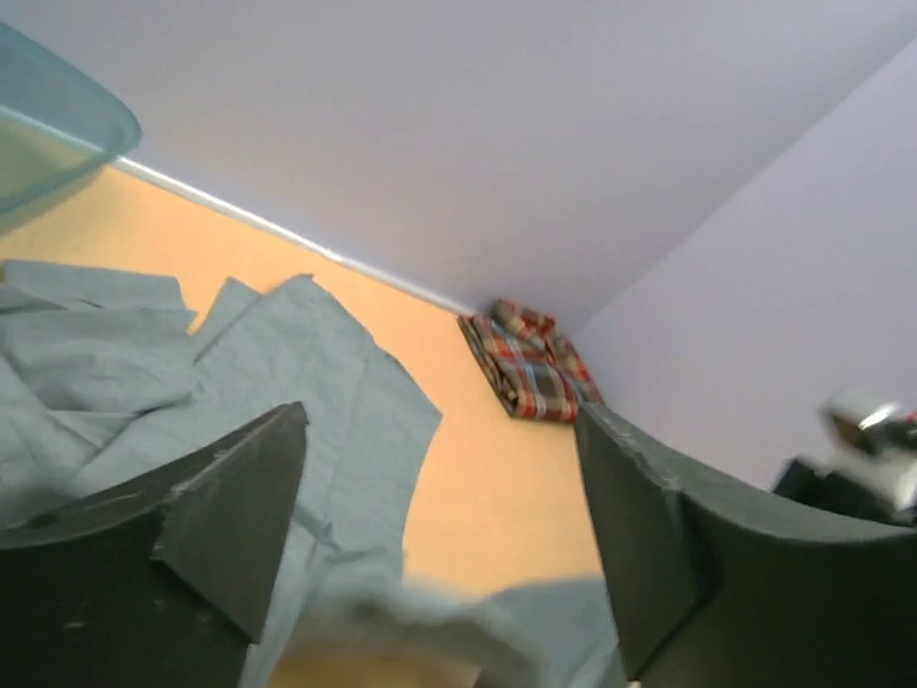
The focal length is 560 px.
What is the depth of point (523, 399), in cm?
86.5
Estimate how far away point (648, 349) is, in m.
1.046
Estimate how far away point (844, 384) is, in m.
0.801
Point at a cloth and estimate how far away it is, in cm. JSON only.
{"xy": [539, 379], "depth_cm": 93.0}
